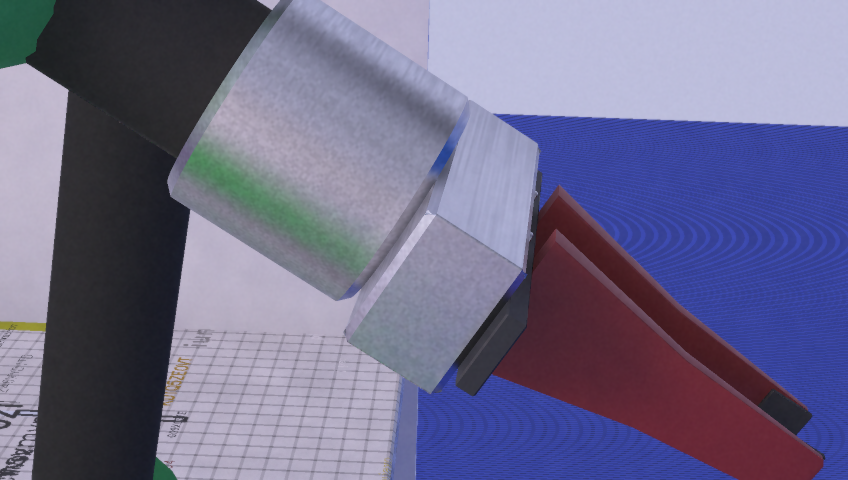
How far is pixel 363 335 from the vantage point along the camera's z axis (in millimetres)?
349

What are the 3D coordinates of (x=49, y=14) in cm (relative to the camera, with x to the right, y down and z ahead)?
(-9.5, -5.7, 35.7)

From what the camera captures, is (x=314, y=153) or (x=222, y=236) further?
(x=222, y=236)

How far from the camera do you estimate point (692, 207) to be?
3.87 metres

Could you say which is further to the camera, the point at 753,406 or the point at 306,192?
the point at 753,406

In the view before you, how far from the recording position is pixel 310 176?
35.6 cm

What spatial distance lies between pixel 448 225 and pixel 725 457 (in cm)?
11.4

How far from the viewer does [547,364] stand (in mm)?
380

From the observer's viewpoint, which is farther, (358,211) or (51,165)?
(51,165)

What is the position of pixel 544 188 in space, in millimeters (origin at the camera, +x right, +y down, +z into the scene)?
(344, -147, 4002)

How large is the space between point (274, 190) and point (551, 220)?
0.09 metres

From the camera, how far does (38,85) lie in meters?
1.08

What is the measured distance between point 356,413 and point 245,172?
666 millimetres

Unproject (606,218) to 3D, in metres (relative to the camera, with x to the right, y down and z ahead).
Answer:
(0.489, -0.058, 3.758)

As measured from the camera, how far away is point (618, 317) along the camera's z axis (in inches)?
14.69

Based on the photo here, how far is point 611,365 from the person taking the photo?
0.38 metres

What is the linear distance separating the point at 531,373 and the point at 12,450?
0.65 meters

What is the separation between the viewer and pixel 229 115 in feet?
1.16

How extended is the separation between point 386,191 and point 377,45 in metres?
0.04

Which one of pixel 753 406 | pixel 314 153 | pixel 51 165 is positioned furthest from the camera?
pixel 51 165

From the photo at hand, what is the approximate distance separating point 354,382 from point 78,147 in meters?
0.59

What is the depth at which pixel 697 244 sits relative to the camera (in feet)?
11.74

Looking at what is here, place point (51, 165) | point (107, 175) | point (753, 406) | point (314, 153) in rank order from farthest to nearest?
point (51, 165) > point (107, 175) > point (753, 406) > point (314, 153)
